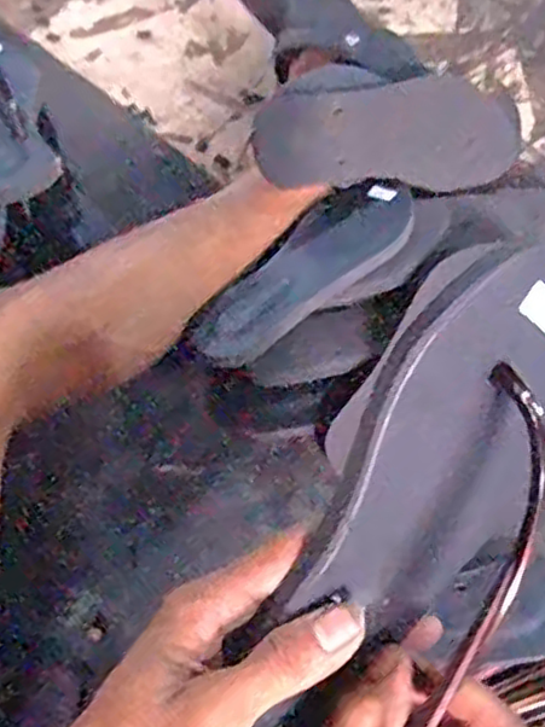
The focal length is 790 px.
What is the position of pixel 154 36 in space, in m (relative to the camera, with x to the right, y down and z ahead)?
(-0.119, -0.335, 0.879)

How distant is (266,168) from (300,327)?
166 millimetres

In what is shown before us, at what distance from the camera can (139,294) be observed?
60.7 centimetres

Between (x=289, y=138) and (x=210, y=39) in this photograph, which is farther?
(x=210, y=39)

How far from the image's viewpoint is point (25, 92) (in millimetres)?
729

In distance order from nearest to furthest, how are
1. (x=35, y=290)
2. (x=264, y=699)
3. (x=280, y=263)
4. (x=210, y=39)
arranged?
1. (x=264, y=699)
2. (x=35, y=290)
3. (x=280, y=263)
4. (x=210, y=39)

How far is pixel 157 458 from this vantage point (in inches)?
22.44

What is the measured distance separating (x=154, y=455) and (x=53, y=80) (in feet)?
1.28

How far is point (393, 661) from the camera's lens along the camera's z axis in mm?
291

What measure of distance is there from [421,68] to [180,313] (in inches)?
11.90

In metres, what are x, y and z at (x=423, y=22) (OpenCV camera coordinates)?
(0.161, -0.355, 0.857)

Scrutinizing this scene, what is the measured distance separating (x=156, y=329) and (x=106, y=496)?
5.17 inches

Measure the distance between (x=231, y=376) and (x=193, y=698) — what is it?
0.35 m

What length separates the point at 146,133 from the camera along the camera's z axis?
797 millimetres

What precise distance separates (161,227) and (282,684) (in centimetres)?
45.0

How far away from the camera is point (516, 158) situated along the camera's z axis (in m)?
0.72

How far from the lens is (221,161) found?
791 millimetres

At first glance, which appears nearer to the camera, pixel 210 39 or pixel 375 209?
pixel 375 209

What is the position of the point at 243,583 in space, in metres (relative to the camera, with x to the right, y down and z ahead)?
(-0.011, 0.082, 0.289)

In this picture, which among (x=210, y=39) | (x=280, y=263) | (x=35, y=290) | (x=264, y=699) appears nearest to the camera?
(x=264, y=699)

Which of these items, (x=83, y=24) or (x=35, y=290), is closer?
(x=35, y=290)

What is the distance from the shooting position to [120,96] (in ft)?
2.71

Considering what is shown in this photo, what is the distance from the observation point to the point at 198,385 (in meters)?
0.59
